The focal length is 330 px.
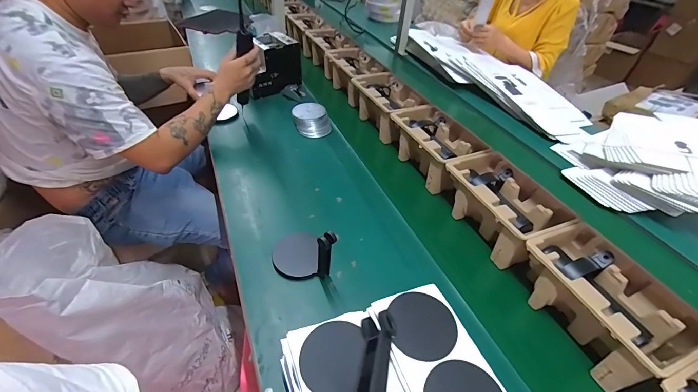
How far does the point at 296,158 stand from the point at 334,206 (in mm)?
204

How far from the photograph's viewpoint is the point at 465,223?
28.17 inches

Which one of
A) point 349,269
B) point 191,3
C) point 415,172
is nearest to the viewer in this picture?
point 349,269

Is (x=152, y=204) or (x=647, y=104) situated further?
(x=647, y=104)

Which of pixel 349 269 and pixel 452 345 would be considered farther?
pixel 349 269

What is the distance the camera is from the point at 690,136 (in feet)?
2.883

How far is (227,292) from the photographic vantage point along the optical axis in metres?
1.248

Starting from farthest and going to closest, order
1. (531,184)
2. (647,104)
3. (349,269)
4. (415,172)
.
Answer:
(647,104) > (415,172) > (531,184) > (349,269)

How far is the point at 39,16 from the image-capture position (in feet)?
2.029

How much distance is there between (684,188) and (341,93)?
97.7 cm

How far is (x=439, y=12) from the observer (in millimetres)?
2511

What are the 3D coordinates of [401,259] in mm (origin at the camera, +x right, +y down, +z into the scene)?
(100, 122, 624)

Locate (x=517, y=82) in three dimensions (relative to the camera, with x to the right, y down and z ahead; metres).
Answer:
(0.630, -0.423, 1.222)

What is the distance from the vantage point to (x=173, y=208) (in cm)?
88.9

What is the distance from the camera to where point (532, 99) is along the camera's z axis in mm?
1118

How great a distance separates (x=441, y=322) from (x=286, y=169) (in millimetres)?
503

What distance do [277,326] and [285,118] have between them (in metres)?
0.593

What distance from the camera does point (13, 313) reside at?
1.783 ft

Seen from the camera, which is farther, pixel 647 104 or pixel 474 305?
pixel 647 104

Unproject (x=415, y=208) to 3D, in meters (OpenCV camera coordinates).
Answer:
(0.165, 0.030, 0.810)

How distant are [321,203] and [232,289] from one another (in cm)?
73.8

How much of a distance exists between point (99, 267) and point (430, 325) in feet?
2.522

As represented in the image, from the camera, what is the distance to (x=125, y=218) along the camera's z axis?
0.864 m
